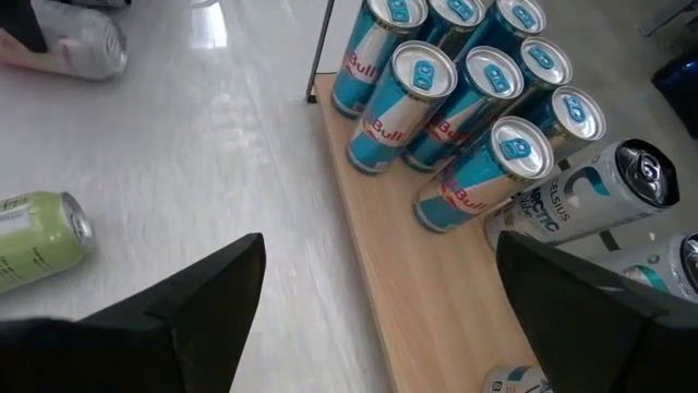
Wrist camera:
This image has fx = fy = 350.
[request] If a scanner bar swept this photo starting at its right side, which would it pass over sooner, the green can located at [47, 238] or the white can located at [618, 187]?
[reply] The white can
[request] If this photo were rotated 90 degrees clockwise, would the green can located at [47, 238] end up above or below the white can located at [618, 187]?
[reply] Above
